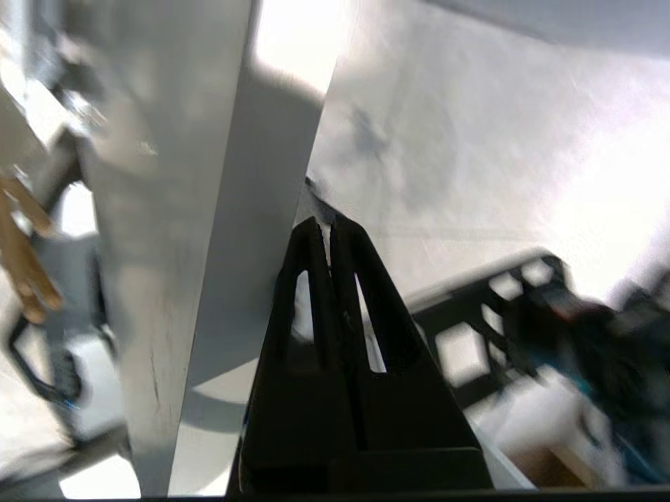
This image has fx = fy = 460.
Input: Could you estimate how far point (491,286) is from the camera? In cm, please. Digits only.
Output: 52.9
Input: Is point (352,128) in excess of 200 centimeters from the lens? Answer yes or no.
Output: no
Input: Depth estimate for point (405,151), please. In cm, please. Digits only.
Output: 110.0
Input: nearer the camera? point (489,306) or point (430,88)
Output: point (489,306)
Input: From the camera, how far is point (402,90)? In cm, please. Digits only.
Output: 101.6
